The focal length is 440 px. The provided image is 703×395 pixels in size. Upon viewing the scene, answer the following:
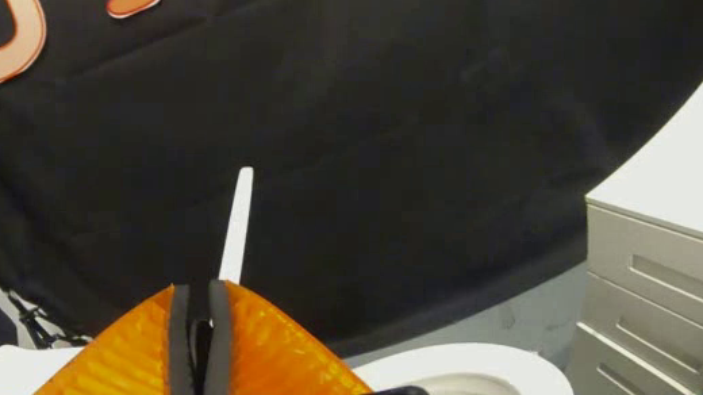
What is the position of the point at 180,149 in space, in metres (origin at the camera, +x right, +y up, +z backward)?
(-0.380, 0.119, -0.930)

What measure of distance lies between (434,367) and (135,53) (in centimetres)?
88.2

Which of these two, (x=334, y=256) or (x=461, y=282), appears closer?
(x=334, y=256)

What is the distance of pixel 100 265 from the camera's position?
106.8cm

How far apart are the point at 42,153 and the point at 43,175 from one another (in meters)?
0.070

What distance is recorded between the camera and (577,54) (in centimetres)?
107.0

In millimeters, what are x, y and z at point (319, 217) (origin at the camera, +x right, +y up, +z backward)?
(-74, -54, -1069)

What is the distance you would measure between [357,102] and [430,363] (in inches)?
25.52

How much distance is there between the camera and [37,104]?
0.811 m

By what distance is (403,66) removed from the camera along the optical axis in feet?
3.159

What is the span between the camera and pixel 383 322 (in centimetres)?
127.7

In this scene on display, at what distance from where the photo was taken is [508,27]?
0.991 metres

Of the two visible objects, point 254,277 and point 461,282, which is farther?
point 461,282

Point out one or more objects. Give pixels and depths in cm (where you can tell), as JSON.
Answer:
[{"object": "black cloth wall", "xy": [402, 79], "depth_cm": 97.3}, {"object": "white toilet seat", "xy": [542, 383]}, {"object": "toilet lid", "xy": [238, 225]}, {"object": "grey drawer cabinet", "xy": [679, 282]}]

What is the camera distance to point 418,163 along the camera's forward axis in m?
1.065

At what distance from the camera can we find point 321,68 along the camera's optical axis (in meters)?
0.920

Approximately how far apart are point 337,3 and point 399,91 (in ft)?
0.864

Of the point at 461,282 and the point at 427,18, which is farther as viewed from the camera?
the point at 461,282
